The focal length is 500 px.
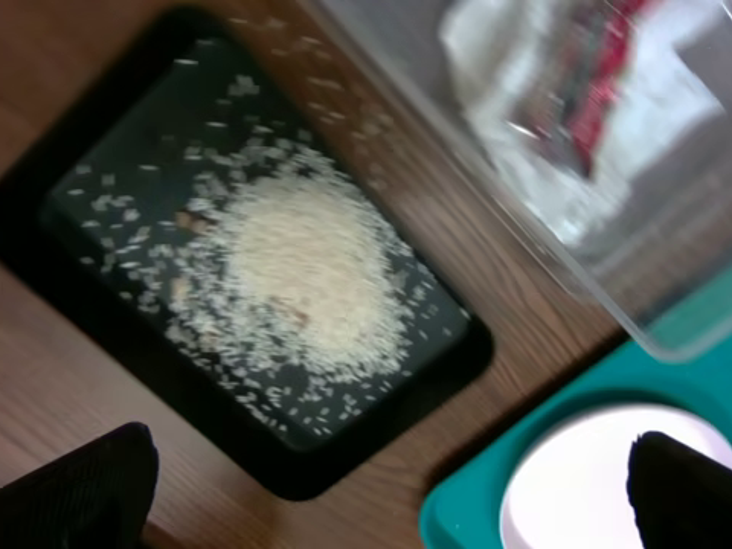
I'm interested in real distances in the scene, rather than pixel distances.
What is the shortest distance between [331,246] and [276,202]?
0.044 m

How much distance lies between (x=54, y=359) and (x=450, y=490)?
1.005 ft

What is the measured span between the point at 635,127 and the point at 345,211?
184 mm

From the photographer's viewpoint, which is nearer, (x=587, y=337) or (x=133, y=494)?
(x=133, y=494)

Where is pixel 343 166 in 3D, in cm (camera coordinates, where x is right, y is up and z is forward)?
(-1.3, 6.7, 31.1)

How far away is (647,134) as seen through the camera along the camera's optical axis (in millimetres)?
290

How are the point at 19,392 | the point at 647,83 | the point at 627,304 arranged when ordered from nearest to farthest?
the point at 647,83 → the point at 627,304 → the point at 19,392

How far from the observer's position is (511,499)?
0.383 meters

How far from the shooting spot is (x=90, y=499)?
0.078 meters

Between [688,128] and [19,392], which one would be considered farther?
[19,392]

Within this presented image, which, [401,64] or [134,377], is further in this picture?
[134,377]

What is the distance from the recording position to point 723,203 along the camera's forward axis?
0.311 meters

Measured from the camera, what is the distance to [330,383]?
0.359m

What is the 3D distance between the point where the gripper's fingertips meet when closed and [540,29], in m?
0.226

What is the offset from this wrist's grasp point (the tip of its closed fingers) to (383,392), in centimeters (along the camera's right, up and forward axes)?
(0.9, -5.2, 26.6)

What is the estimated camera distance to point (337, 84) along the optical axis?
0.296 m

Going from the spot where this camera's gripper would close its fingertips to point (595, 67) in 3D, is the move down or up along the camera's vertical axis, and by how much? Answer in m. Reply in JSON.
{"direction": "up", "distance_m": 0.135}

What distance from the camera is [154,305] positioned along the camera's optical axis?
0.342 m

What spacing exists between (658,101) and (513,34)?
0.108 m

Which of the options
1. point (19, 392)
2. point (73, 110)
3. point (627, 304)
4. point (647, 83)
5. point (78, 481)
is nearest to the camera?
point (78, 481)

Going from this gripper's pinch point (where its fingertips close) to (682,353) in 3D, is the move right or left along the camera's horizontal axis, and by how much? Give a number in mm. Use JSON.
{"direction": "right", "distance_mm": 151}

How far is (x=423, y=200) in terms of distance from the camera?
0.317 meters

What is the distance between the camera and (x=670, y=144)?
29.3 cm

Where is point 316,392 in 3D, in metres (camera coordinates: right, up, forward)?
(-0.035, -0.086, 0.362)

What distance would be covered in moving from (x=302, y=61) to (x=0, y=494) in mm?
273

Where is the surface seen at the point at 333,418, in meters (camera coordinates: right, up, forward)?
(-0.024, -0.107, 0.368)

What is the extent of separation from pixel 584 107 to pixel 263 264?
0.694ft
